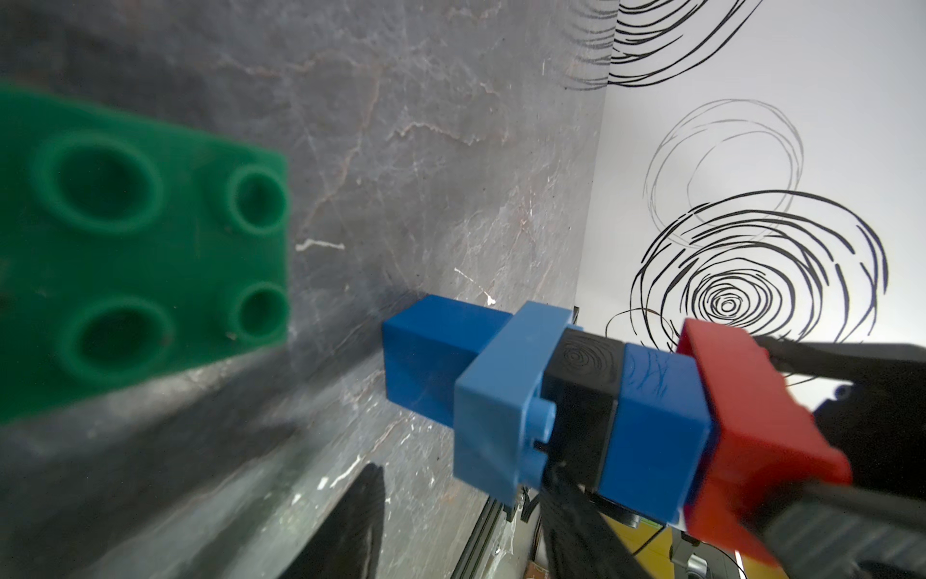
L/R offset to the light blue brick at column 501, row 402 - 1.0 centimeters to the right
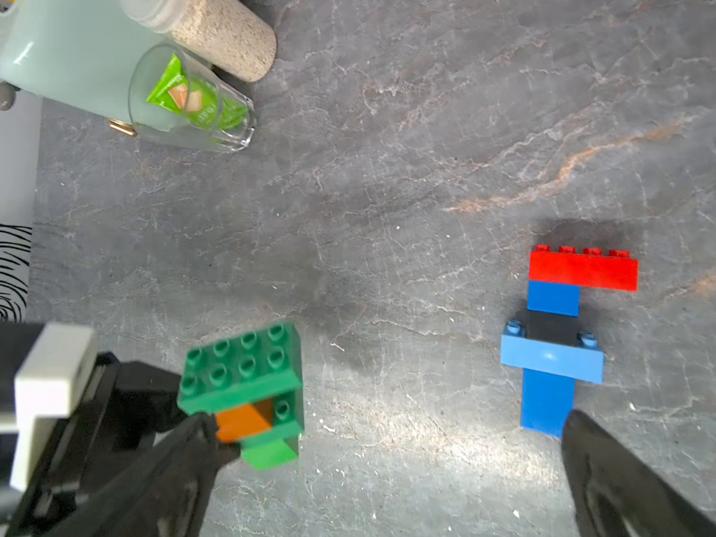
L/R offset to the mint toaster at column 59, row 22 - 27.1 centimeters to the left
